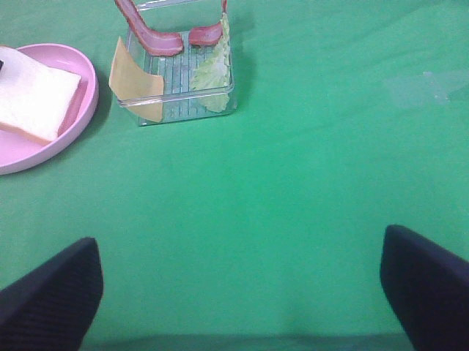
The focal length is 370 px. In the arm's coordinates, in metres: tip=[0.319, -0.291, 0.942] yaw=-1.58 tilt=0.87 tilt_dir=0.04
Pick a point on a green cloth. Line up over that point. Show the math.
Green cloth: at (239, 222)
Going straight down, the gripper lands at: (244, 323)
Offset right in the image ≈ -0.003 m
Offset up in the image ≈ 0.090 m
Image right, in the arm's axes = (cos(yaw), sin(yaw)) = (cos(-1.58), sin(-1.58)) = (-0.009, -1.000)
Image up, in the arm's axes = (-sin(yaw), cos(yaw)) = (1.000, -0.009)
Move = offset right × image right + offset up × image up = -0.003 × (-0.009, -1.000) + 0.090 × (1.000, -0.009) = (0.090, 0.002) m
Goal = tip + move = (0.319, -0.291) + (0.090, 0.002) = (0.409, -0.289) m
Distance to move = √(0.090² + 0.002²) = 0.090 m
Lined up to begin with (within 0.02 m)? 0.090 ≥ 0.02, so no
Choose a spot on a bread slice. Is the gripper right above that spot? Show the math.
Bread slice: at (37, 91)
Going straight down, the gripper lands at: (244, 323)
Offset right in the image ≈ -0.255 m
Offset up in the image ≈ 0.274 m
Image right, in the arm's axes = (cos(yaw), sin(yaw)) = (cos(-1.58), sin(-1.58)) = (-0.009, -1.000)
Image up, in the arm's axes = (-sin(yaw), cos(yaw)) = (1.000, -0.009)
Move = offset right × image right + offset up × image up = -0.255 × (-0.009, -1.000) + 0.274 × (1.000, -0.009) = (0.276, 0.253) m
Goal = tip + move = (0.319, -0.291) + (0.276, 0.253) = (0.595, -0.038) m
Distance to move = √(0.276² + 0.253²) = 0.374 m
Lined up (within 0.02 m)? 0.374 ≥ 0.02, so no
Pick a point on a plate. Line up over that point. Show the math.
Plate: at (20, 153)
Going straight down, the gripper lands at: (244, 323)
Offset right in the image ≈ -0.261 m
Offset up in the image ≈ 0.192 m
Image right, in the arm's axes = (cos(yaw), sin(yaw)) = (cos(-1.58), sin(-1.58)) = (-0.009, -1.000)
Image up, in the arm's axes = (-sin(yaw), cos(yaw)) = (1.000, -0.009)
Move = offset right × image right + offset up × image up = -0.261 × (-0.009, -1.000) + 0.192 × (1.000, -0.009) = (0.194, 0.259) m
Goal = tip + move = (0.319, -0.291) + (0.194, 0.259) = (0.513, -0.032) m
Distance to move = √(0.194² + 0.259²) = 0.324 m
Lined up to begin with (within 0.02 m)? 0.324 ≥ 0.02, so no
